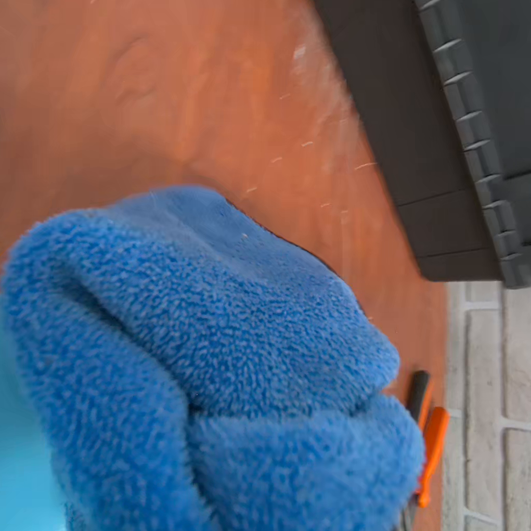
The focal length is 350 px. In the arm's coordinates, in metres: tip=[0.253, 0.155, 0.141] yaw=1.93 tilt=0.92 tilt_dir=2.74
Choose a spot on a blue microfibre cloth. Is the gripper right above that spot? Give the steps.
Blue microfibre cloth: pixel (269, 467)
Where the gripper would land: (110, 411)
Error right in the picture ≈ -0.029 m, after correcting for the viewing angle (in raw pixels, the point is right of the landing spot)
Error up in the picture ≈ 0.016 m, after correcting for the viewing angle (in raw pixels, the point is below the landing spot)
Picture right, in the arm's axes = (cos(yaw), sin(yaw)) = (cos(1.93), sin(1.93)) = (-0.352, 0.936)
Picture up, in the arm's axes = (-sin(yaw), cos(yaw)) = (-0.936, -0.352)
Move = error right · picture right + error up · picture up = -0.029 · (-0.352, 0.936) + 0.016 · (-0.936, -0.352) = (-0.005, -0.033) m
New position = tip + move = (0.253, 0.155) + (-0.005, -0.033) = (0.248, 0.122) m
Distance to move = √((-0.005)² + (-0.033)²) = 0.033 m
Lined up (within 0.02 m)? 0.033 ≥ 0.02, so no
